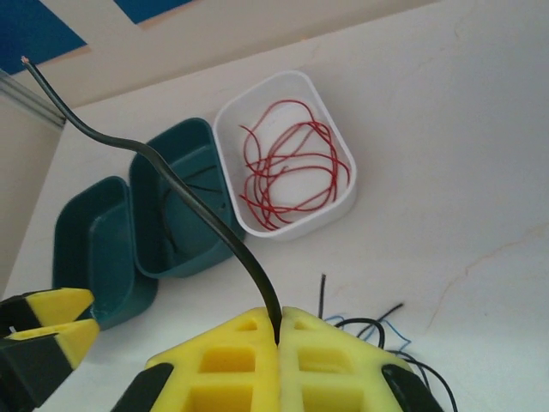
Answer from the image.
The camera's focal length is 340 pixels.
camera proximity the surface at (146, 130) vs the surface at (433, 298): the surface at (433, 298)
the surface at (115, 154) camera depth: 70 cm
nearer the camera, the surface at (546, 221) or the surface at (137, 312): the surface at (546, 221)
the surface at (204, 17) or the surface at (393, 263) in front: the surface at (393, 263)
